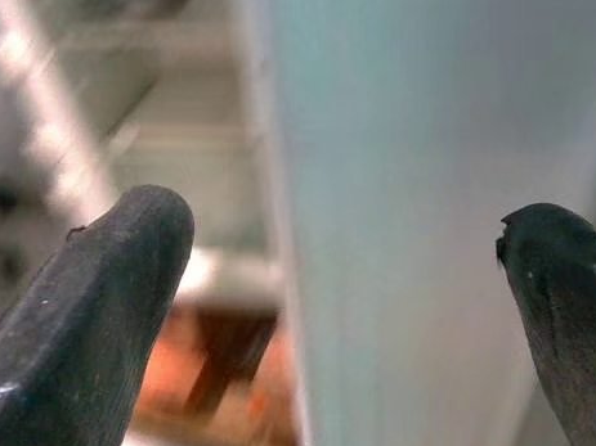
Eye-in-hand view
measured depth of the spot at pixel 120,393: 0.07 m
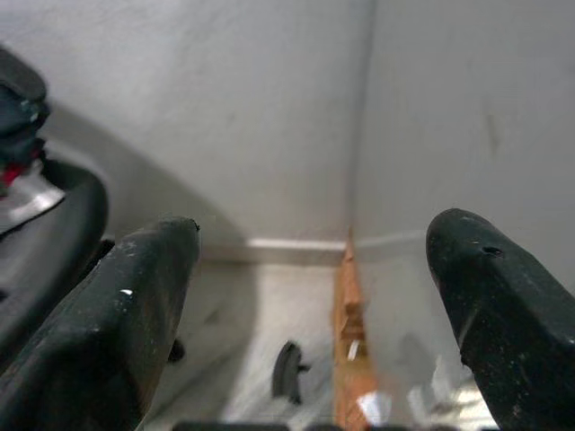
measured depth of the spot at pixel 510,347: 0.07 m
